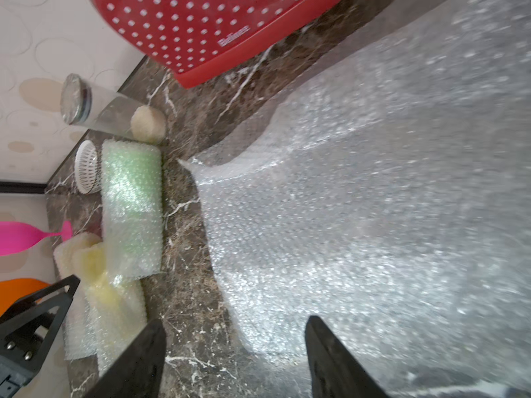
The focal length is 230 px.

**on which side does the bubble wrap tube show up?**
Left.

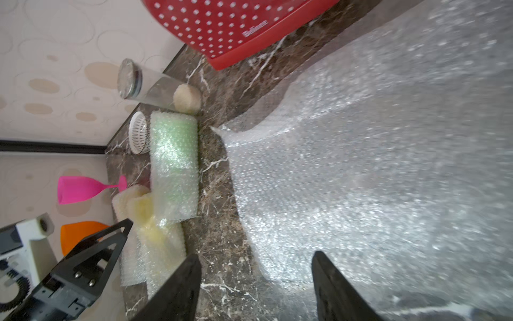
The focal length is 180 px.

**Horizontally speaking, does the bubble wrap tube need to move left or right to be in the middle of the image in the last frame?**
Right.

